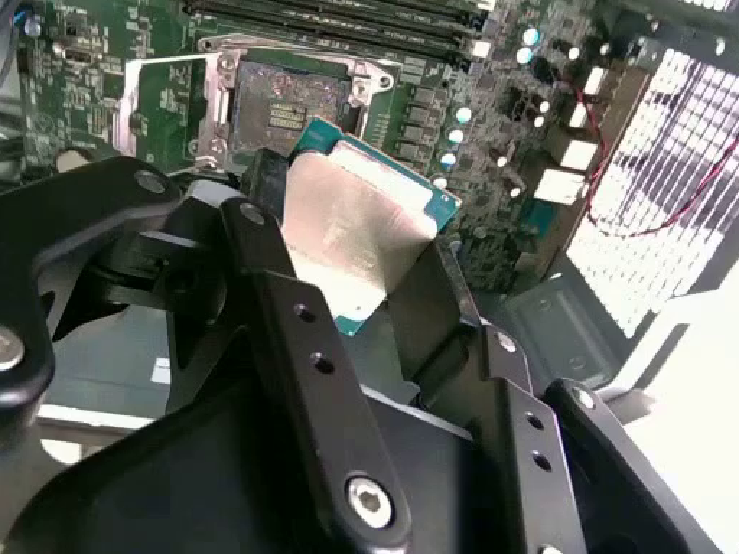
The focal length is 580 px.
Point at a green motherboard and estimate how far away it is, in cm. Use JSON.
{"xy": [198, 41], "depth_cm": 29.1}
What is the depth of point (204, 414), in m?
0.07
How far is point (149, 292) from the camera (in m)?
0.10
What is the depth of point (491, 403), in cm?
9.5
